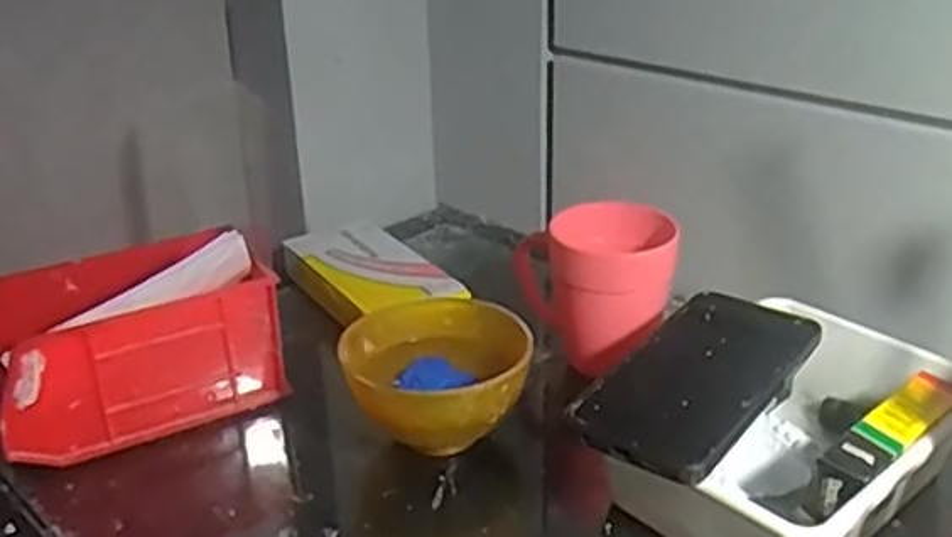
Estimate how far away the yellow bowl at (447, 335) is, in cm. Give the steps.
Opposite edges: (337, 357), (532, 357)
True size ≈ 11.8 cm
Size in pixels = 532 - 337 = 195 px
Focal length ≈ 970 px
Depth = focal length × true size / size in pixels = 970 × 11.8 / 195 = 58.7 cm
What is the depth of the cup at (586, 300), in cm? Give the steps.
Opposite edges: (596, 200), (596, 377)
True size ≈ 11.5 cm
Size in pixels = 377 - 200 = 177 px
Depth = focal length × true size / size in pixels = 970 × 11.5 / 177 = 63.0 cm
